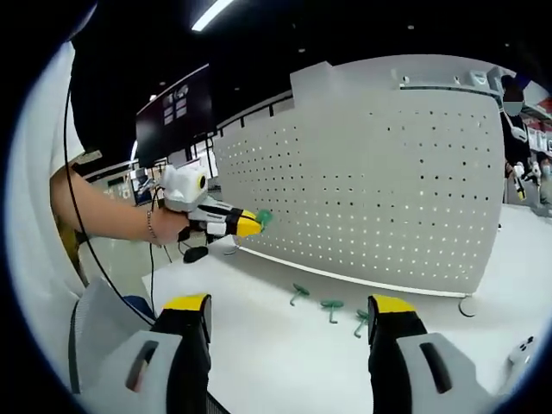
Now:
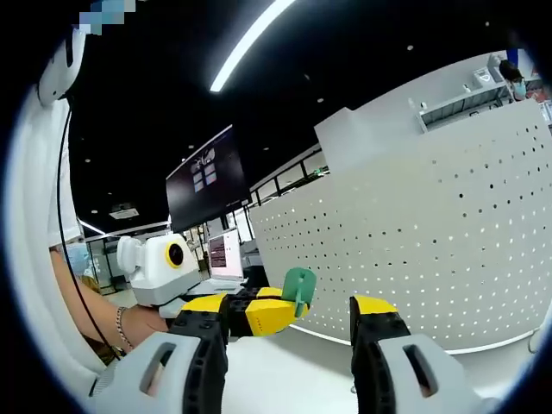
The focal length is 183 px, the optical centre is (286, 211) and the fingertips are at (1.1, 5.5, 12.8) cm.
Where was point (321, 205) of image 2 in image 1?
[280, 141]
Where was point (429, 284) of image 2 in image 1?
[371, 226]
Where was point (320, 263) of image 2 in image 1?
[279, 196]
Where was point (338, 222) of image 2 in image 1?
[298, 161]
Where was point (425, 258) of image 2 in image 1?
[369, 203]
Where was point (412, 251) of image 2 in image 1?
[359, 196]
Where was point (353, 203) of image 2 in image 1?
[311, 144]
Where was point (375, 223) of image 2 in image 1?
[329, 167]
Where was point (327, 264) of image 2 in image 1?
[285, 198]
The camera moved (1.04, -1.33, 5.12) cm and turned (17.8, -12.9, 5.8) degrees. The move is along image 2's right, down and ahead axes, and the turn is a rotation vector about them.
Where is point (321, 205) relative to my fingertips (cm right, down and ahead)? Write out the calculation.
In image 1: (280, 141)
Lens distortion: small
With the camera's turn undone = (280, 141) rotated by (-17.8, 12.9, -5.8) degrees = (317, 199)
Parallax in y = 199 − 205 = -6 px, too small to triangulate
Estimated depth ≈ 33.2 cm
Right of the camera = (x − centre x) × depth / focal length = (321 − 286) × 33.2 / 183 = 6.3 cm
Down from the camera = (y − centre y) × depth / focal length = (205 − 211) × 33.2 / 183 = -1.1 cm
Offset = (right, down, depth) − fingertips = (6.3, -1.1, 33.2) − (1.1, 5.5, 12.8) = (5.2, -6.6, 20.4) cm
Between the fingers? no
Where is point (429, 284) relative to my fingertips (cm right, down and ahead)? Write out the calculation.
In image 1: (371, 226)
Lens distortion: too large to triangulate
Estimated depth ≈ 19.4 cm
Right of the camera ≈ 21.4 cm
Down from the camera ≈ 10.8 cm
Offset = (right, down, depth) − fingertips = (21.4, 10.8, 19.4) − (1.1, 5.5, 12.8) = (20.3, 5.3, 6.6) cm
Between the fingers? no
